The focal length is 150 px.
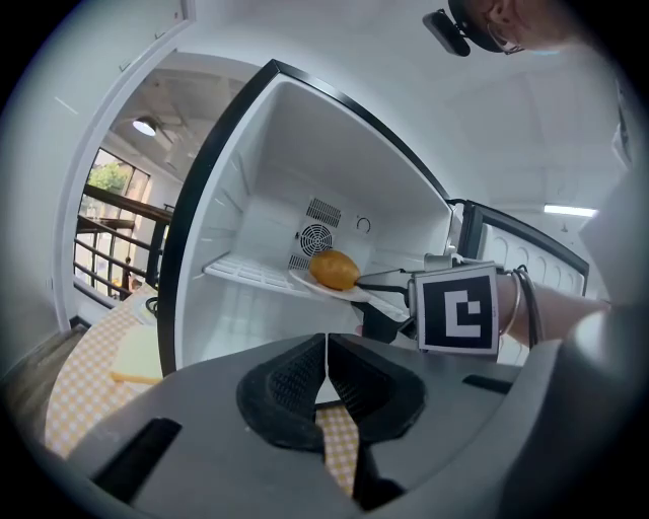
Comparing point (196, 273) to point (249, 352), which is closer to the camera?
point (249, 352)

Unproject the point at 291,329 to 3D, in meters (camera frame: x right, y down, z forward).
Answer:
(-0.090, 0.192, 0.386)

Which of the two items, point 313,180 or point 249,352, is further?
point 313,180

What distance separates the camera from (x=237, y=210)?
23.1 cm

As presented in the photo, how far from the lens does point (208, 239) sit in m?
0.141

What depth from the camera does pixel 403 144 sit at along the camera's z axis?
0.605 ft

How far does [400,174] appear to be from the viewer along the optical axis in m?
0.231

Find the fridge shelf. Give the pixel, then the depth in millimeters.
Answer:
(243, 272), 203 millimeters

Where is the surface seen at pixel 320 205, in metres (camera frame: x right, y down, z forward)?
(-0.010, -0.134, 0.368)

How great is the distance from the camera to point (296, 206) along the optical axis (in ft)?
1.129

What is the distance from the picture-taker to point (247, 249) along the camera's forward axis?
0.318 meters

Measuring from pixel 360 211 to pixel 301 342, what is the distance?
0.391m

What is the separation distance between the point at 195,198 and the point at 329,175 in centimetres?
27.5

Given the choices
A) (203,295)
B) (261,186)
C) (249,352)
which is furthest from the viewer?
(261,186)

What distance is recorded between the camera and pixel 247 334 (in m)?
0.338

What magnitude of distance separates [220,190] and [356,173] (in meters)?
0.245

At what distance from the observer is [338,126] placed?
172 millimetres

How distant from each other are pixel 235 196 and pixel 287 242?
0.175m
